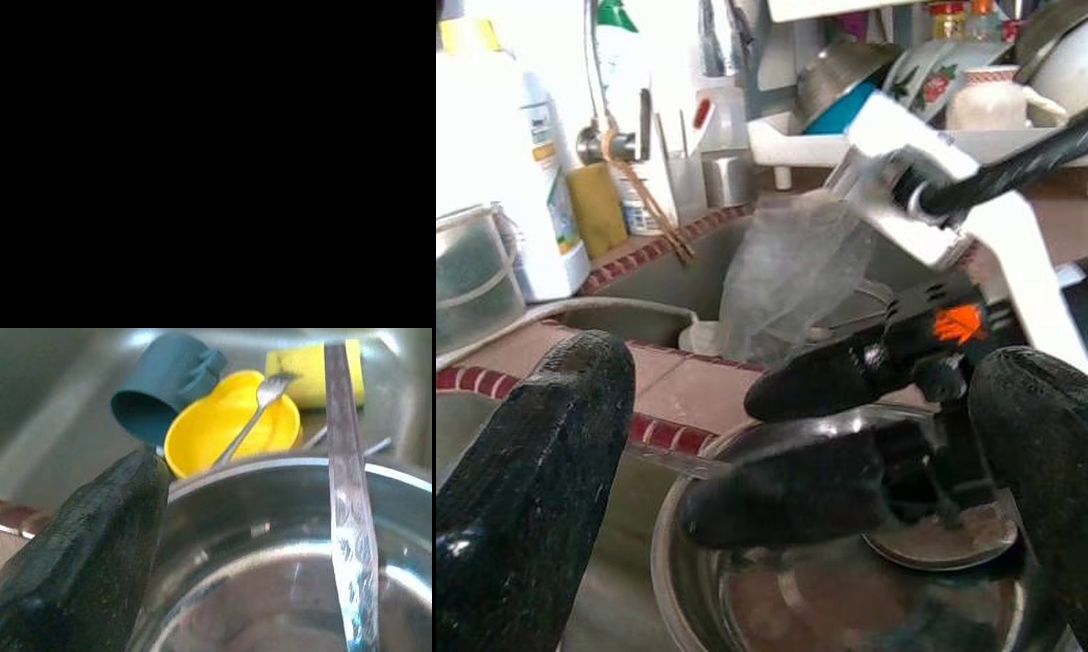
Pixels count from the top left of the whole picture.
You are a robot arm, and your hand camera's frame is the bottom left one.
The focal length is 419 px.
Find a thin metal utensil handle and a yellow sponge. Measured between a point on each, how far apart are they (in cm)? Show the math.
Thin metal utensil handle: at (345, 519), depth: about 12.3 cm
Yellow sponge: at (303, 361), depth: about 40.3 cm
Gap in the image plane: about 10.6 cm
Depth gap = 40.3 - 12.3 = 28.0 cm
Straight-line distance = sqrt(gap in the image plane^2 + depth gap^2) = sqrt(10.6^2 + 28.0^2) = 29.9 cm
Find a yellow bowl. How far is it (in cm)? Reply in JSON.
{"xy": [231, 421], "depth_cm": 34.8}
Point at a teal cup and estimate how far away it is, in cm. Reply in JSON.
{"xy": [159, 394], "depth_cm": 35.0}
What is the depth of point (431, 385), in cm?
31.2
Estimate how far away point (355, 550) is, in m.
0.118
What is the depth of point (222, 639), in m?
0.142
